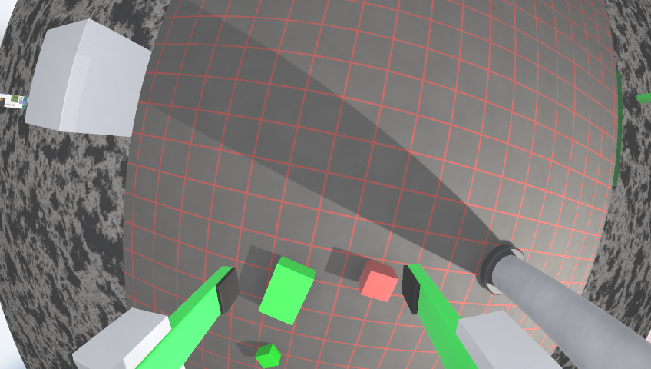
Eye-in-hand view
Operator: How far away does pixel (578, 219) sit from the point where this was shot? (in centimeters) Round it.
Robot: 37 cm
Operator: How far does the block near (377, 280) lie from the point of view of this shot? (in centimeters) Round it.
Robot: 35 cm
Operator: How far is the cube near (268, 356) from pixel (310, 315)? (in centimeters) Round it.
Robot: 11 cm
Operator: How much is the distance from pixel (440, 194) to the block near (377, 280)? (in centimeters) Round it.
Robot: 16 cm
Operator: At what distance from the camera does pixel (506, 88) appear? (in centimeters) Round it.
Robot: 36 cm
